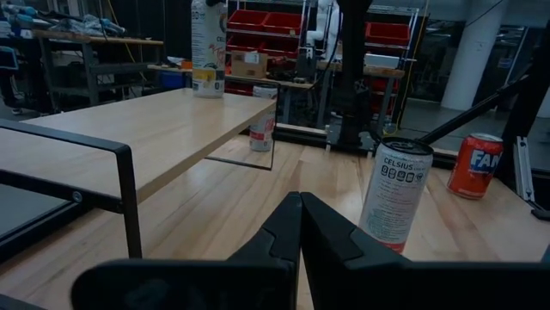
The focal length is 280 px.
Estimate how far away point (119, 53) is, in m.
3.204
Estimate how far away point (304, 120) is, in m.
3.112
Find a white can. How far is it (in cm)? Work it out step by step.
Location: (209, 16)
Endpoints: (192, 49), (225, 49)
Span in pixels = 225 − 192 = 33 px
True span ≈ 5.7 cm
Depth = focal length × true span / span in pixels = 280 × 5.7 / 33 = 48.4 cm
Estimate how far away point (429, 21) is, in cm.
393.4
